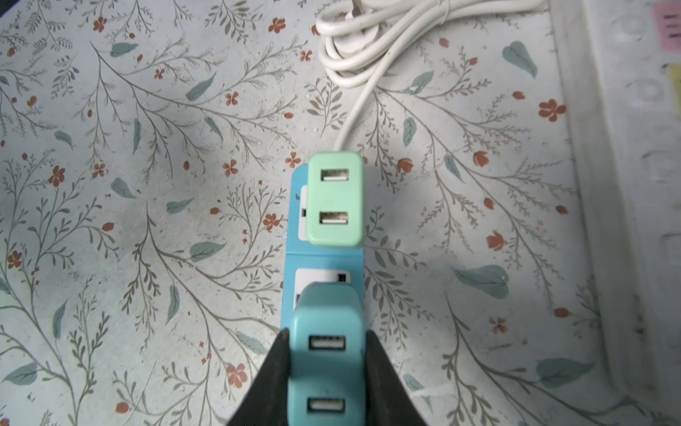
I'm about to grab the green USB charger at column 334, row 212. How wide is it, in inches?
1.0in

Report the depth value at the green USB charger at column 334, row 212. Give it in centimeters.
10.5cm

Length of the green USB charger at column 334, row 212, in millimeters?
39mm

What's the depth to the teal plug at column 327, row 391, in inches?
3.0in

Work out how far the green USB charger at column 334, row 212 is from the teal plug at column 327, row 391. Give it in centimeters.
6.0cm

